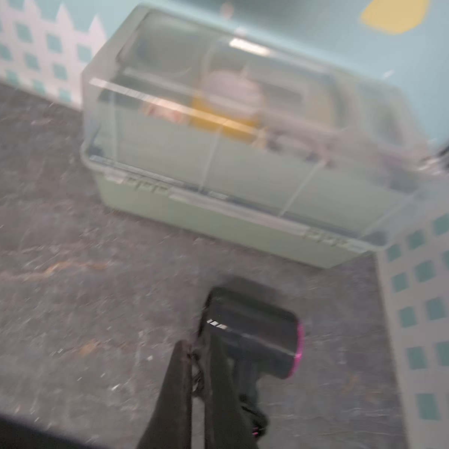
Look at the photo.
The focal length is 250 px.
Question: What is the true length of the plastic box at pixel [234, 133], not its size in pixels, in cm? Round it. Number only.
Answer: 39

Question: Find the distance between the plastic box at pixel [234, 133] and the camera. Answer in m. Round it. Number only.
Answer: 0.27

